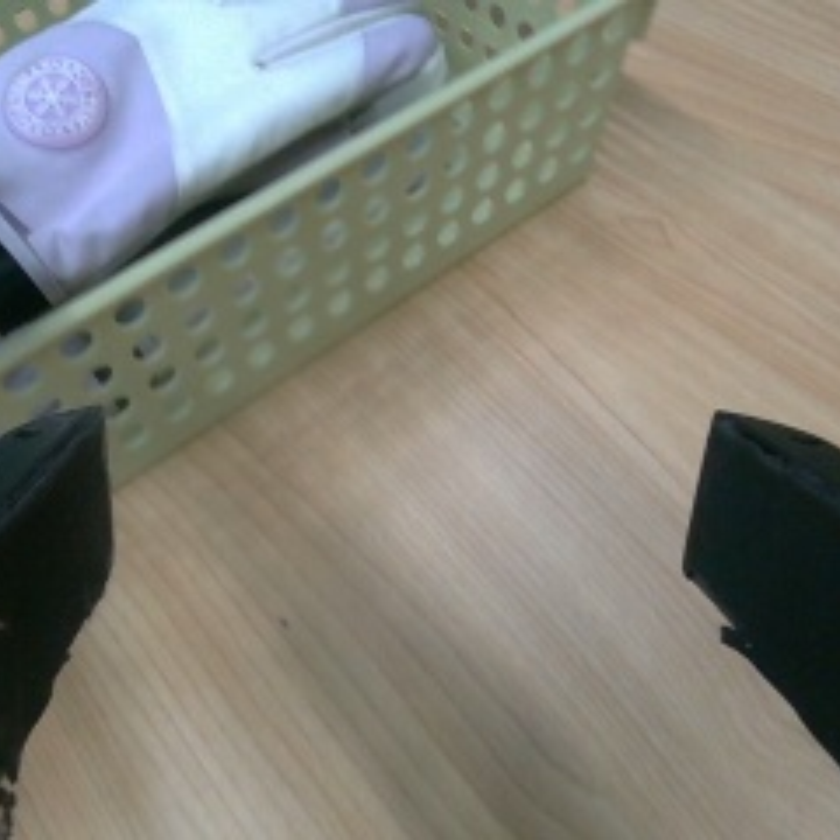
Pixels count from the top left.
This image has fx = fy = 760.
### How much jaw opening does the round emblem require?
The breadth of the round emblem is about 0.029 m.

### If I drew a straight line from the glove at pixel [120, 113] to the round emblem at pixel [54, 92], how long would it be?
distance from the glove at pixel [120, 113] to the round emblem at pixel [54, 92] is roughly 0.020 m

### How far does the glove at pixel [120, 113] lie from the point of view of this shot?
The camera is separated from the glove at pixel [120, 113] by 0.224 m.

